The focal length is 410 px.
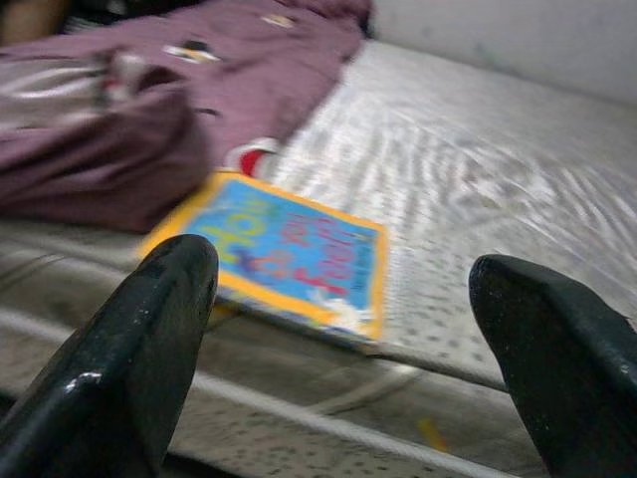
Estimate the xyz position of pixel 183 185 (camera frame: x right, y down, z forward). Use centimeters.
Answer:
(-11.6, -4.5, 34.4)

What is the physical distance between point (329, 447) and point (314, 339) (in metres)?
0.099

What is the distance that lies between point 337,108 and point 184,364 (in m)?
0.685

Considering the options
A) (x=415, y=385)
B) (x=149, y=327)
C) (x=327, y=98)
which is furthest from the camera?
(x=327, y=98)

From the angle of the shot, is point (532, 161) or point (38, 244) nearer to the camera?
point (38, 244)

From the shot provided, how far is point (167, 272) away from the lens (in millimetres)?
76

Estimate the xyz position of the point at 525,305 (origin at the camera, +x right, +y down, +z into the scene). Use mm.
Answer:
(40, 13, 77)

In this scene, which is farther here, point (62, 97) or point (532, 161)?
point (532, 161)

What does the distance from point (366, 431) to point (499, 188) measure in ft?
1.334

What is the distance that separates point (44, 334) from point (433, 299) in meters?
0.327

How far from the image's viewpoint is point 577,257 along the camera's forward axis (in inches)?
17.83

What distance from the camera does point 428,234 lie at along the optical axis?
433mm

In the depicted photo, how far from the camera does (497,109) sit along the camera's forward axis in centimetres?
93.2

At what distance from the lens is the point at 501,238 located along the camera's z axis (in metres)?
0.455

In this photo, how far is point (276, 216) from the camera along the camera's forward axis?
378mm

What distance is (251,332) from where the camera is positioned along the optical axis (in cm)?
29.5

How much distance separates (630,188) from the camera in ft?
2.211

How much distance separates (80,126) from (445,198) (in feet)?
1.319

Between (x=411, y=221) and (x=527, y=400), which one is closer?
(x=527, y=400)

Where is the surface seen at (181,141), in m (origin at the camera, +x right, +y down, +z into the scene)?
(-0.110, -0.077, 0.322)

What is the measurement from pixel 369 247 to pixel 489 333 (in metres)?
0.290

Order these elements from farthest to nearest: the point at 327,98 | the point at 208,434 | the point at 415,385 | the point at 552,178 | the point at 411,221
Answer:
1. the point at 327,98
2. the point at 552,178
3. the point at 411,221
4. the point at 208,434
5. the point at 415,385

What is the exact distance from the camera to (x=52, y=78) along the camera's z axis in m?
0.368
